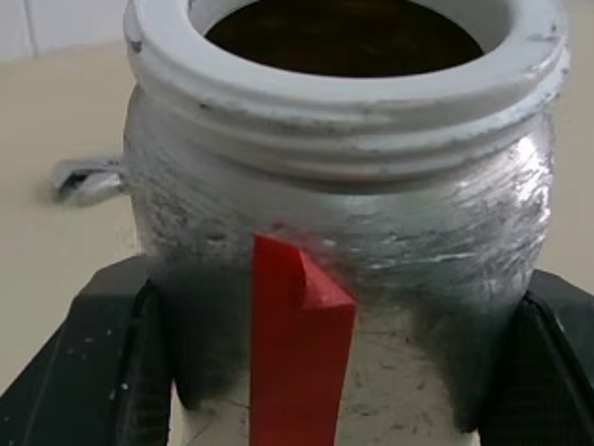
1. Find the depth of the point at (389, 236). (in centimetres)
~6.3 cm.
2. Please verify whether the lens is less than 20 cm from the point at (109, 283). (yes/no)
Yes.
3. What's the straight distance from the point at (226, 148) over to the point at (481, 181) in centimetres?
~2.2 cm.
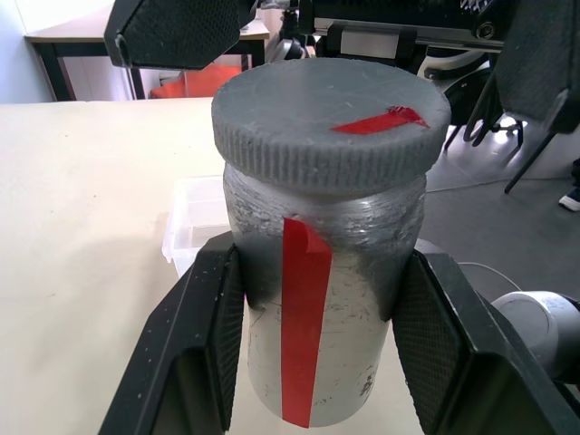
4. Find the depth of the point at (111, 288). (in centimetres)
~28.5 cm.
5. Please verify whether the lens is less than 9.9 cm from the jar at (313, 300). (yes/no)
Yes.
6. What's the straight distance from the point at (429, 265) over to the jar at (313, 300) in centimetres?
~2.5 cm.
